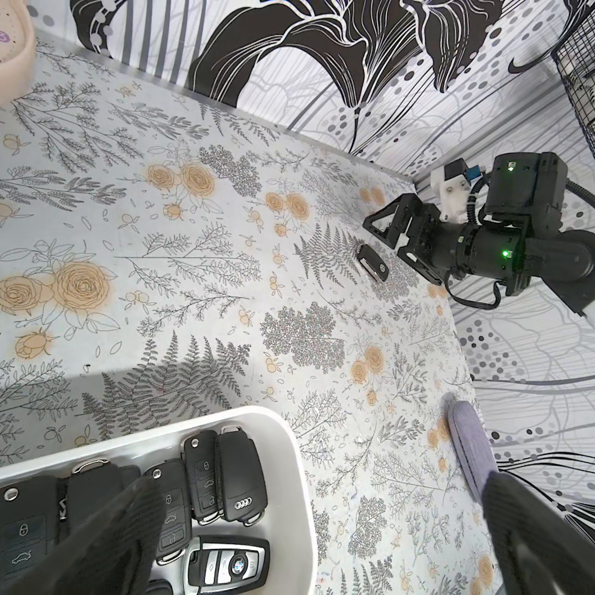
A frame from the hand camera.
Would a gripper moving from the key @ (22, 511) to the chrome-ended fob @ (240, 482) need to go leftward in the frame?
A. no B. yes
A.
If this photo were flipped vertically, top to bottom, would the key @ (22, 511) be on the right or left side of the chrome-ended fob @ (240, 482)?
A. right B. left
B.
